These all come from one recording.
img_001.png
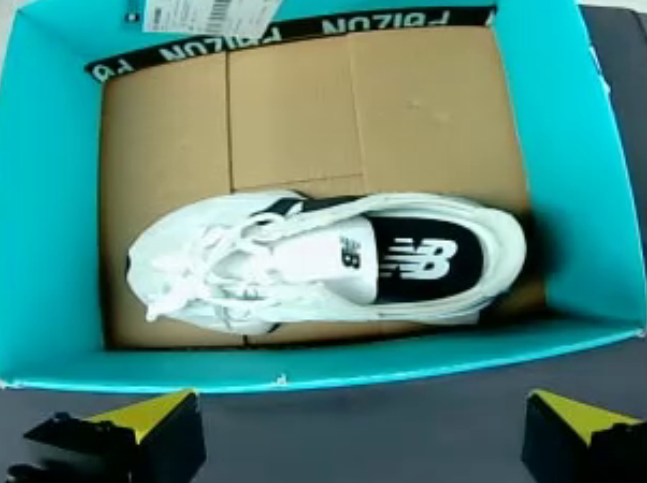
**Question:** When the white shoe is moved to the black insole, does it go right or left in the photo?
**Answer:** right

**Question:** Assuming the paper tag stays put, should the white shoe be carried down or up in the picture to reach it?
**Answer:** up

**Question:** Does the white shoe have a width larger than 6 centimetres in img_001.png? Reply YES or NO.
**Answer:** YES

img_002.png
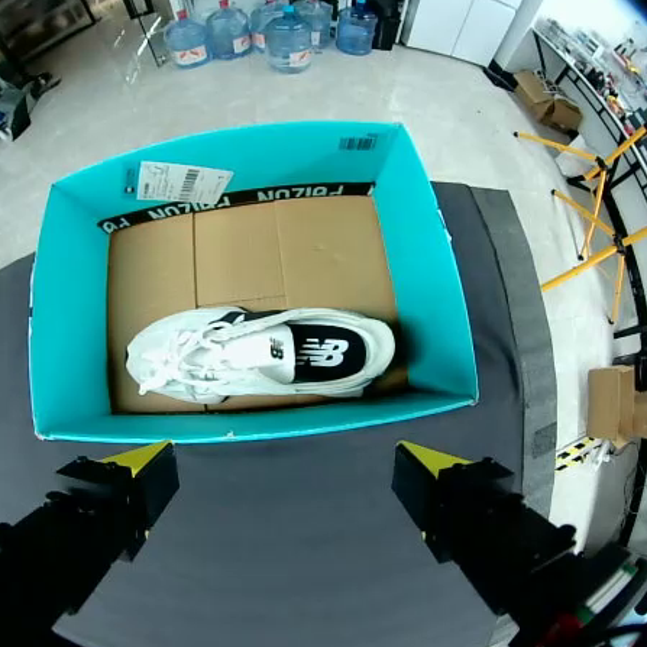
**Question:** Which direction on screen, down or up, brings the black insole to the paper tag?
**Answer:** up

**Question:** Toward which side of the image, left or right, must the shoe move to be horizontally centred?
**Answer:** right

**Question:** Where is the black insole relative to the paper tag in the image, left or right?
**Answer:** right

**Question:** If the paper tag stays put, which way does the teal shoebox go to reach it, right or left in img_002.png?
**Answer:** left

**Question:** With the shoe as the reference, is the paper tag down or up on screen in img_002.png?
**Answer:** up

